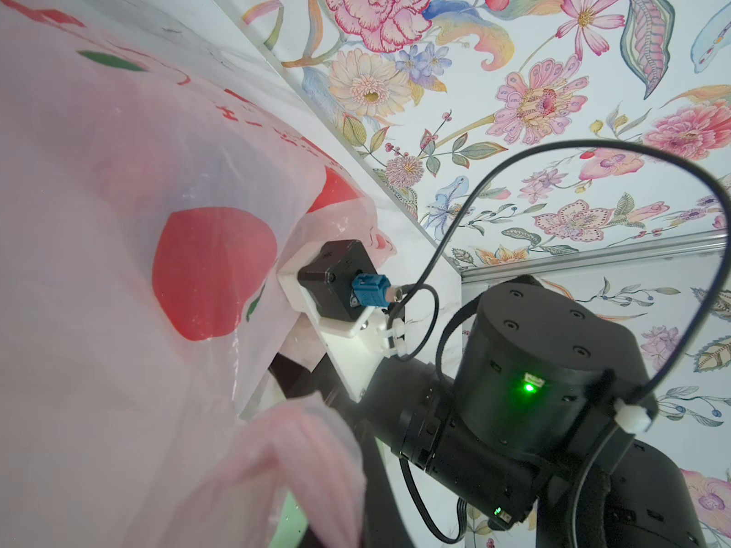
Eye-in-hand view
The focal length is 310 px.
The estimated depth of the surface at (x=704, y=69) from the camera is 0.434m.
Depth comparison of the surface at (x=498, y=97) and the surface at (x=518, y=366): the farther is the surface at (x=498, y=97).
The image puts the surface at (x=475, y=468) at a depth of 0.177m.
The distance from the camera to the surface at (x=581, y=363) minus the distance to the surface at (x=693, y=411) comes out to -0.509m.
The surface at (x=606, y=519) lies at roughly 0.156m from the camera.
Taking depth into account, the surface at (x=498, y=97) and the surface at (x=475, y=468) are 0.517m apart.
